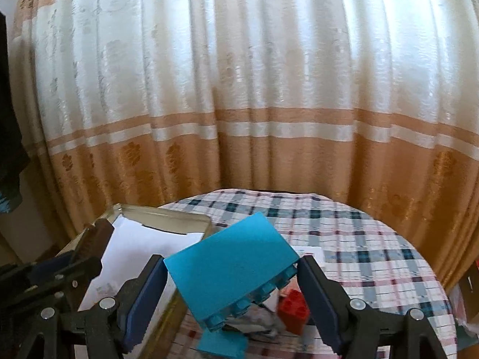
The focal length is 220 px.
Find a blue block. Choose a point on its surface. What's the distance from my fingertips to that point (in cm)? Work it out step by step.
Where the fingertips would meet: pixel (232, 261), depth ≈ 12.9 cm
Blue block: pixel (237, 266), depth ≈ 10.8 cm
Ahead = object depth − fingertip depth = 10.8 − 12.9 = -2.1 cm
Right of the fingertips ≈ 0.2 cm
Down from the fingertips ≈ -0.3 cm
Straight-line distance = √(ahead² + right² + down²) = √((-2.1)² + 0.2² + (-0.3)²) = 2.1 cm
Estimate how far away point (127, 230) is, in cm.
36.7
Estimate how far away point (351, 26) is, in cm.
33.4
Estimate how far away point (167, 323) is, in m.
0.191
